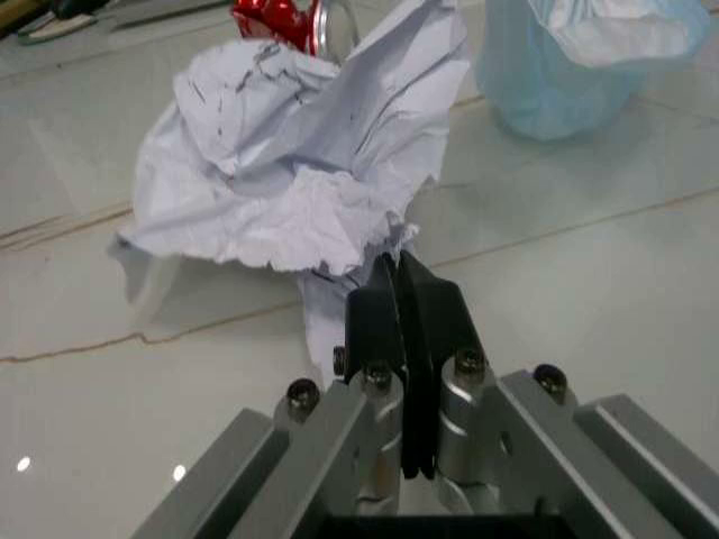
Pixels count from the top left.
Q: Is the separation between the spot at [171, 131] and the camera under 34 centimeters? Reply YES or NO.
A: YES
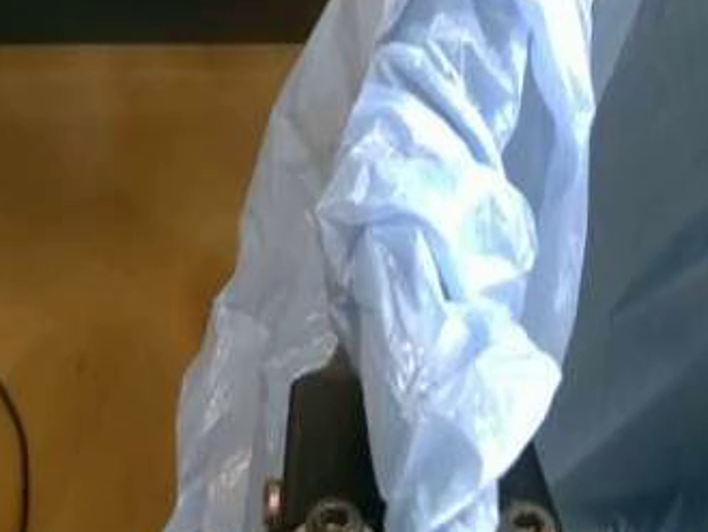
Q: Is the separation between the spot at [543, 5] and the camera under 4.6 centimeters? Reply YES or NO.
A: NO
